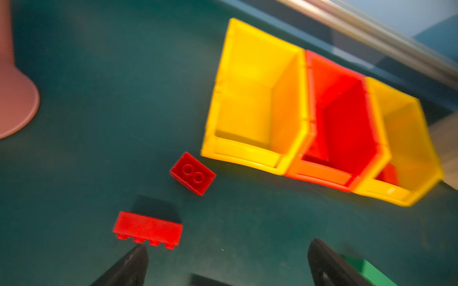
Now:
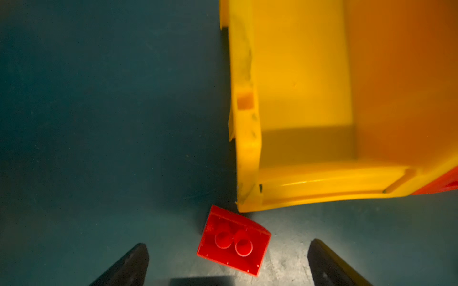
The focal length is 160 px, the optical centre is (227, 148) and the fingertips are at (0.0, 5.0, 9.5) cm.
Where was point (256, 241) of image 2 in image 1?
[205, 177]
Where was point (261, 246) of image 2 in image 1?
[208, 179]
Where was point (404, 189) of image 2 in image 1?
[280, 167]
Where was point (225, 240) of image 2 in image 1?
[188, 171]
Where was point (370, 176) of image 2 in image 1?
[266, 154]
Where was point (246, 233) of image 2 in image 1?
[201, 171]
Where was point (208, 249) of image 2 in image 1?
[178, 171]
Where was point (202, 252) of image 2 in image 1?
[174, 171]
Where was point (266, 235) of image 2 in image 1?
[212, 175]
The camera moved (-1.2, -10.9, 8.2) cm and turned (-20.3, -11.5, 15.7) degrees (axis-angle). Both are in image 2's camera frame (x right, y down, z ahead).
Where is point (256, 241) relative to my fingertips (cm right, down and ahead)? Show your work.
In image 1: (205, 177)
Lens distortion: small
Without the rotation = (205, 177) rotated by (20.3, 11.5, -15.7) degrees = (238, 121)
Parallax in y = 121 - 241 = -120 px
Pixels from centre = 121 - 148 = -27 px
Depth = (focal length * move down - pixels from centre * move ahead) / parallax = (160 * (-10.9) - (-27) * 8.2) / (-120) = (-1744 - (-221.4)) / (-120) = -1522.6 / (-120) = 12.7 cm
Right of the camera ~ 2.3 cm
Down from the camera ~ 6.9 cm
Offset = (right, down, depth) - fingertips = (2.3, 6.9, 12.7) - (0.0, 5.0, 9.5) = (2.3, 1.9, 3.2) cm
Between the fingers? no
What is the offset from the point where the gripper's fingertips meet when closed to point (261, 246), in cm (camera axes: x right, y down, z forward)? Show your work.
In image 1: (208, 179)
Lens distortion: small
Without the rotation = (208, 179) rotated by (20.3, 11.5, -15.7) degrees = (241, 122)
Parallax in y = 122 - 246 = -124 px
Pixels from centre = 122 - 148 = -26 px
Depth = (focal length * move down - pixels from centre * move ahead) / parallax = (160 * (-10.9) - (-26) * 8.2) / (-124) = (-1744 - (-213.2)) / (-124) = -1530.8 / (-124) = 12.3 cm
Right of the camera ~ 2.6 cm
Down from the camera ~ 7.0 cm
Offset = (right, down, depth) - fingertips = (2.6, 7.0, 12.3) - (0.0, 5.0, 9.5) = (2.6, 2.0, 2.8) cm
Between the fingers? no
